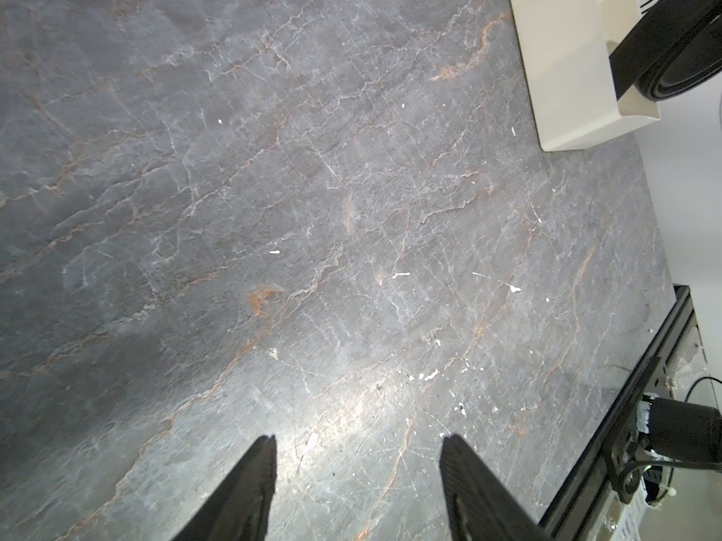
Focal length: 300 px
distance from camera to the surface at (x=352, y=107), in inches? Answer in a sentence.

The surface at (x=352, y=107) appears at a camera distance of 8.3 in.

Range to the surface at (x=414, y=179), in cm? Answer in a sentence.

The range from the camera to the surface at (x=414, y=179) is 23.5 cm.

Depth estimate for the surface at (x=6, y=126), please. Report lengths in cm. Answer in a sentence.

From the viewpoint of this photo, the surface at (x=6, y=126) is 12.3 cm away.

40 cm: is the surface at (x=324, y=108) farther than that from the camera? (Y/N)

N

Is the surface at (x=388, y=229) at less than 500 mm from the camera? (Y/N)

Y

